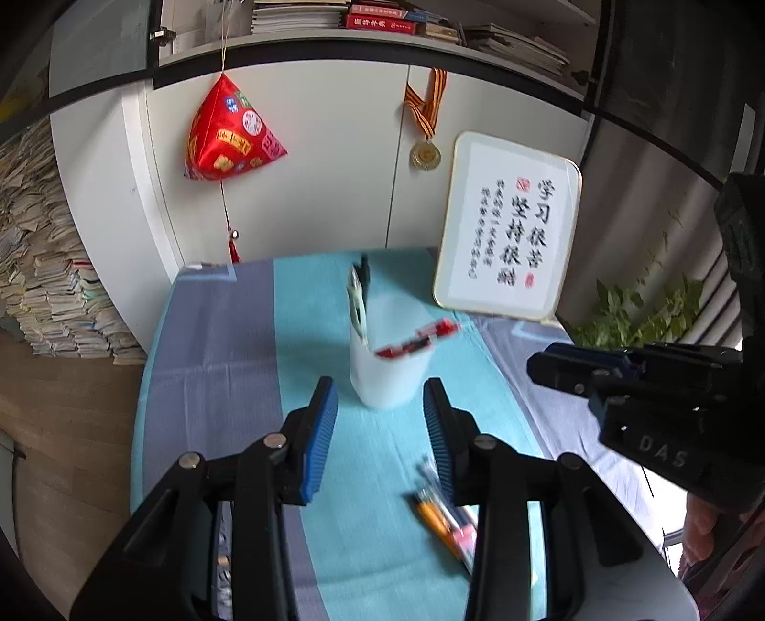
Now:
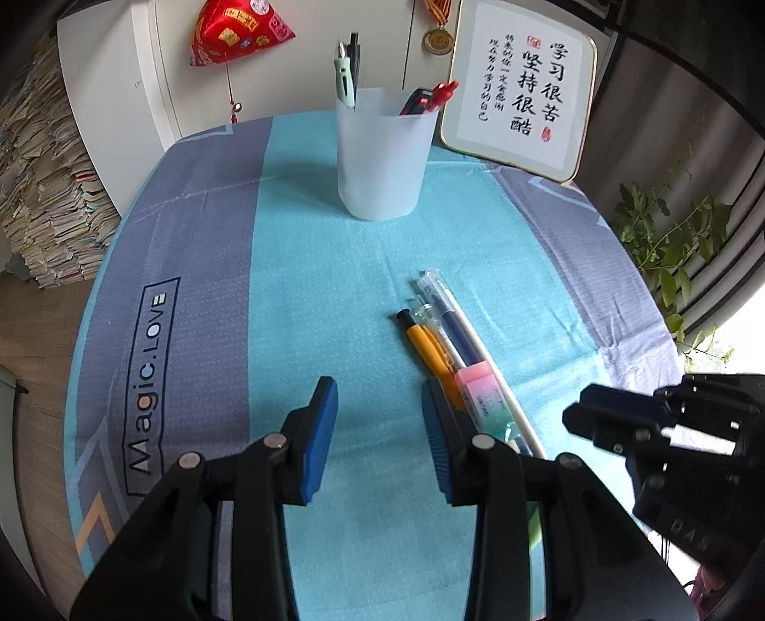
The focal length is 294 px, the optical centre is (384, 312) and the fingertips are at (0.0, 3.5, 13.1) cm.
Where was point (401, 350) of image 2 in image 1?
[414, 522]
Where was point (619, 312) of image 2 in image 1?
[583, 447]
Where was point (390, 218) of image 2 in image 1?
[397, 406]
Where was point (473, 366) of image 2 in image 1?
[464, 527]
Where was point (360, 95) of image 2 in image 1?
[369, 312]
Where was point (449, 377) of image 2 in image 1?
[447, 535]
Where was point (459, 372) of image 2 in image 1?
[453, 532]
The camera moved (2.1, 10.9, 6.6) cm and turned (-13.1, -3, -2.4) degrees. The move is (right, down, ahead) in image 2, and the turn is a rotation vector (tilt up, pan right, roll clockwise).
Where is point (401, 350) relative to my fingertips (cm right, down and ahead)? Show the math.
In image 1: (414, 522)
Lens distortion: too large to triangulate
Depth ≈ 17.9 cm
Right of the camera = (x - centre x) × depth / focal length = (401 - 384) × 17.9 / 294 = 1.0 cm
Down from the camera = (y - centre y) × depth / focal length = (350 - 312) × 17.9 / 294 = 2.3 cm
From the fingertips = (right, down, depth) - fingertips = (1.0, 2.3, 17.9) - (0.0, 3.5, 13.1) = (1.0, -1.2, 4.8) cm
Would the fingertips close on that exact spot? no
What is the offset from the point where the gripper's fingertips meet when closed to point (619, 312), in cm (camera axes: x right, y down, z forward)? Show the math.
In image 1: (583, 447)
Lens distortion: too large to triangulate
Depth ≈ 21.5 cm
Right of the camera ≈ 22.6 cm
Down from the camera ≈ 0.0 cm
From the fingertips = (right, down, depth) - fingertips = (22.6, 0.0, 21.5) - (0.0, 3.5, 13.1) = (22.6, -3.5, 8.4) cm
Would the fingertips close on that exact spot? no
